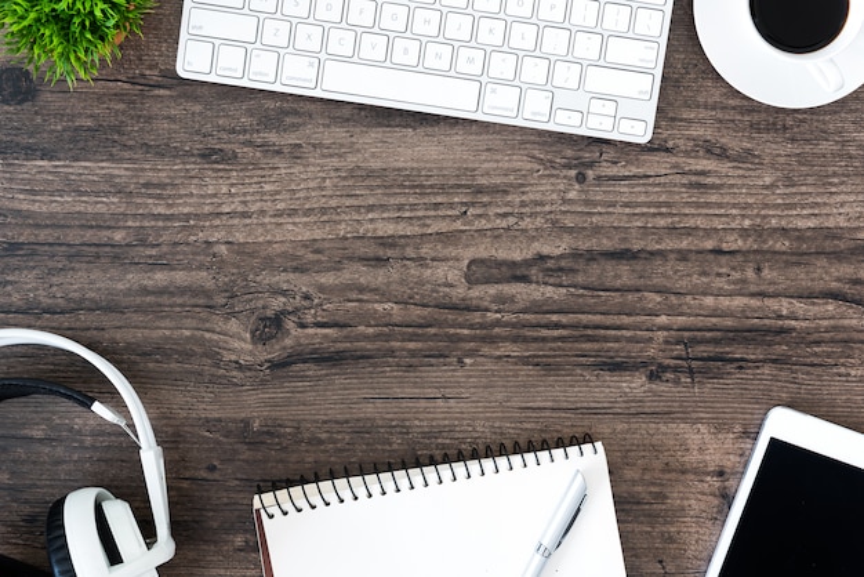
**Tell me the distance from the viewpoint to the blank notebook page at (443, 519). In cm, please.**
80.7

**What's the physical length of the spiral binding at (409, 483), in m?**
0.197

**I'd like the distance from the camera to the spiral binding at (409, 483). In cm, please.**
80.7

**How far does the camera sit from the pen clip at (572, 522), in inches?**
31.6

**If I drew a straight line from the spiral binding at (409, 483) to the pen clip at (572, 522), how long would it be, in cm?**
9.7

